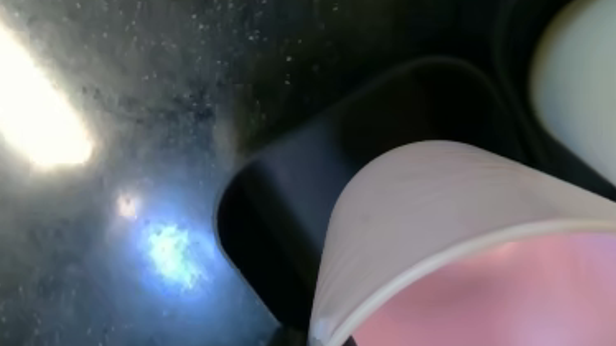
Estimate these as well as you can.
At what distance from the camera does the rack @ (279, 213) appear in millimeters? 193 mm
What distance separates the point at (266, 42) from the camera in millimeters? 177 mm
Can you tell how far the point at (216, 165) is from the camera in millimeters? 185 mm
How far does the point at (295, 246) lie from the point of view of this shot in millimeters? 198 mm
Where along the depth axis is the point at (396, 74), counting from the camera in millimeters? 185 mm
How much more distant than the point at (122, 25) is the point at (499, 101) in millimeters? 25 mm
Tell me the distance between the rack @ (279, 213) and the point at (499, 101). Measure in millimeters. 87 mm
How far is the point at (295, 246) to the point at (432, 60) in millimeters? 82 mm
